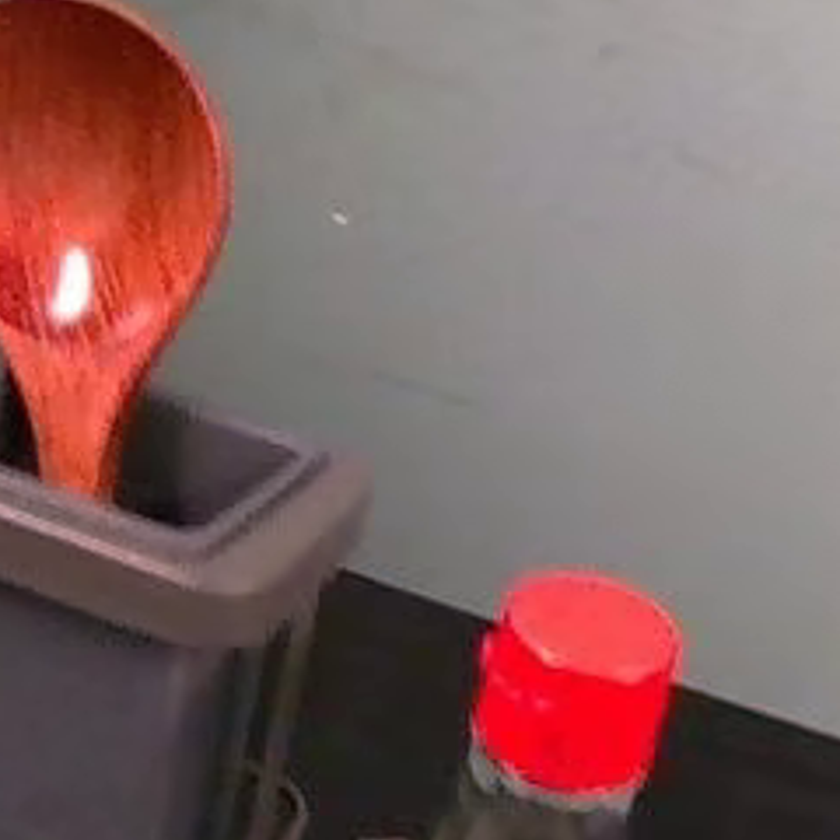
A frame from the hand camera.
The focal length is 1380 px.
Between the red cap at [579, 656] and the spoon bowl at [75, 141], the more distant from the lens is the spoon bowl.
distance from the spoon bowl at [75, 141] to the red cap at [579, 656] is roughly 0.137 m
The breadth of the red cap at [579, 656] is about 0.029 m.
